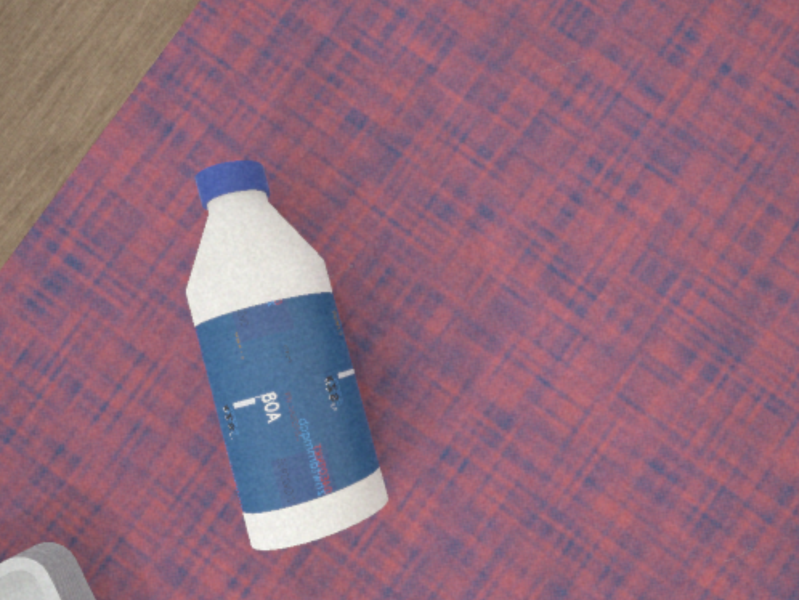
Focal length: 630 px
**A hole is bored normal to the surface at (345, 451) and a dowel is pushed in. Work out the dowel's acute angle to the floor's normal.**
49°

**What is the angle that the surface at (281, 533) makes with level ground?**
17°

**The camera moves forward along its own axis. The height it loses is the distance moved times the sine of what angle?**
84°

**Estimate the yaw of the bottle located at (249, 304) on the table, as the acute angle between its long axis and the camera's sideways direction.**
75°

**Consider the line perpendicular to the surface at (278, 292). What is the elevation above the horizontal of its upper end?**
62°

